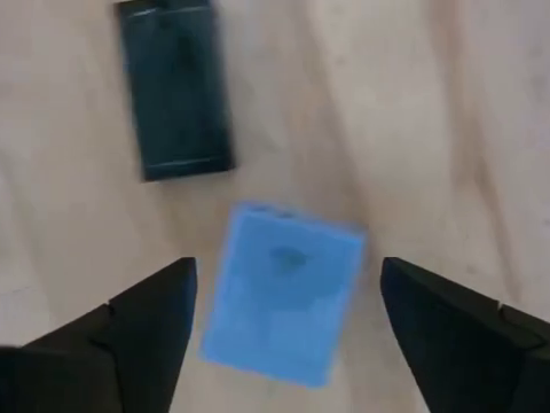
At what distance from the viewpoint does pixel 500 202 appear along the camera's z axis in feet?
0.455

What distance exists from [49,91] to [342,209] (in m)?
0.117

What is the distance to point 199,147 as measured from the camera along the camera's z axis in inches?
4.70

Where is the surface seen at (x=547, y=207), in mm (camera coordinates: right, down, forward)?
(98, 0, 139)

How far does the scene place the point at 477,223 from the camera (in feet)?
0.459

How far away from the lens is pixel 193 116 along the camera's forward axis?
0.387 ft

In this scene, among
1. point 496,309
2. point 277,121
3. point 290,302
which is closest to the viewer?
point 496,309

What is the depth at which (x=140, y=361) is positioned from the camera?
66 millimetres

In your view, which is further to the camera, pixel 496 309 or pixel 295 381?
pixel 295 381

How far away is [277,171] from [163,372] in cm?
8.0

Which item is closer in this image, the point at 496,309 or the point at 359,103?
the point at 496,309

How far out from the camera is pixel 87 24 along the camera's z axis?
130 mm

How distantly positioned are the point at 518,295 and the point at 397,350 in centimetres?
4.9

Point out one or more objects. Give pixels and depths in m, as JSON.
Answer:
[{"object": "light blue block", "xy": [280, 291], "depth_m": 0.113}, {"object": "black block", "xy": [175, 102], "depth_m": 0.117}]

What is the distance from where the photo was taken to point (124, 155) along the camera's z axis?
0.136m

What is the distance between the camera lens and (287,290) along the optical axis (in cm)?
11.4

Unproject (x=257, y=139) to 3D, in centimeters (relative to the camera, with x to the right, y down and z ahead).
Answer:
(-0.7, -2.4, 13.5)

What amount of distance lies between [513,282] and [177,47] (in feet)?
0.479
